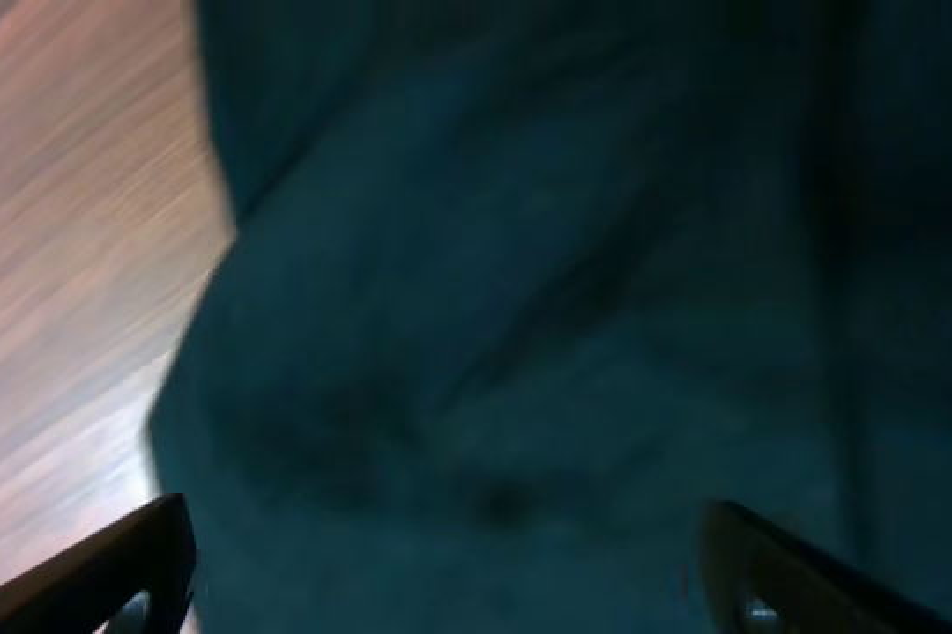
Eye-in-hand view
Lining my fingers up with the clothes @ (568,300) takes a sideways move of 4.4 centimeters to the right.
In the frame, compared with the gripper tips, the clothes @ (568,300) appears higher.
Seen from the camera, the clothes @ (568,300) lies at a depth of 23.0 centimeters.
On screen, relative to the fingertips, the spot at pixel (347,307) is higher.
